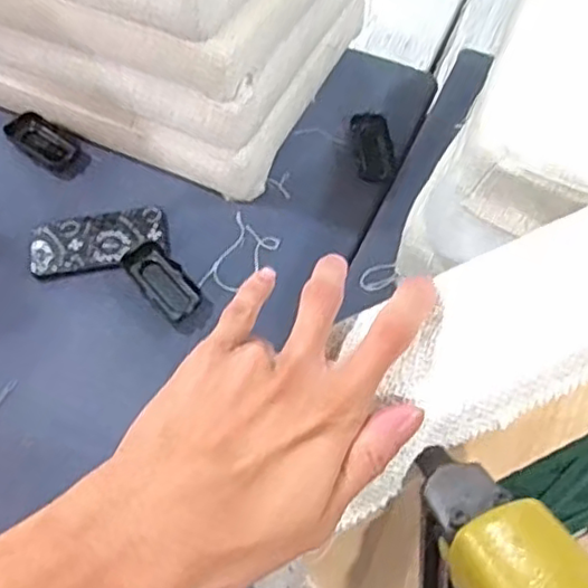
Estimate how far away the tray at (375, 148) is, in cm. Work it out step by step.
Edge pixels: (366, 112), (379, 182)
True span across the line of sight ≈ 9.8 cm
Span in pixels = √((379 - 366)² + (182 - 112)²) = 71 px
Focal length ≈ 710 px
Depth = focal length × true span / span in pixels = 710 × 9.8 / 71 = 98.0 cm
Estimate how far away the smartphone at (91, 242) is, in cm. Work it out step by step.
Edge pixels: (29, 252), (169, 230)
True span across the line of sight ≈ 17.4 cm
Span in pixels = √((169 - 29)² + (252 - 230)²) = 142 px
Depth = focal length × true span / span in pixels = 710 × 17.4 / 142 = 87.0 cm
